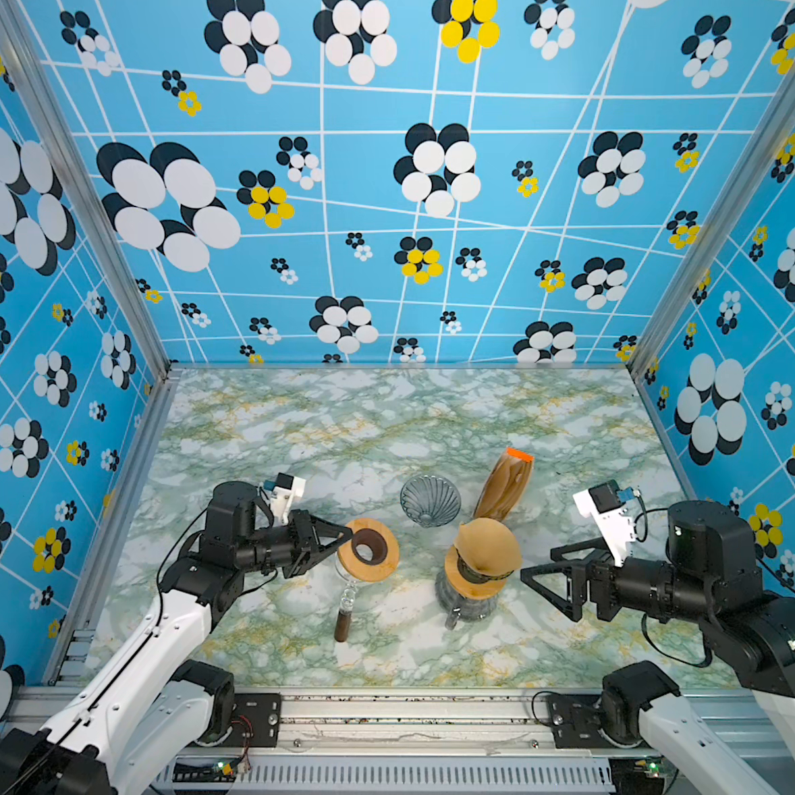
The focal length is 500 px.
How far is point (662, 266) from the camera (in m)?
1.05
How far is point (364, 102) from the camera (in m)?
0.82
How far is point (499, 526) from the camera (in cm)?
77.7
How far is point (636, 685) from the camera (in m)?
0.66
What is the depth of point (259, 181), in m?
0.93
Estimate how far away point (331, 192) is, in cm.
94.0
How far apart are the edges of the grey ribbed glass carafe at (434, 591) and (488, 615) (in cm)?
9.4
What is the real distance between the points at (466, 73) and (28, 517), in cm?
99.4
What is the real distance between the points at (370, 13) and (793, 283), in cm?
79.4
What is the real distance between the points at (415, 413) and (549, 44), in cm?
70.3
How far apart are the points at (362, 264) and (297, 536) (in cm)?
61.8
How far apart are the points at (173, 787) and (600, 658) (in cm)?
67.8
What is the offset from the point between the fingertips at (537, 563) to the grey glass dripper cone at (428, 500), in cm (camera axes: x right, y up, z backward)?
-10.4, 2.6, -31.0
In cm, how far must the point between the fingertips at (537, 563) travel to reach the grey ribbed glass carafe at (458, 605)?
20.2
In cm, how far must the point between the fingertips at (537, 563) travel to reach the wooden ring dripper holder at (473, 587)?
16.8
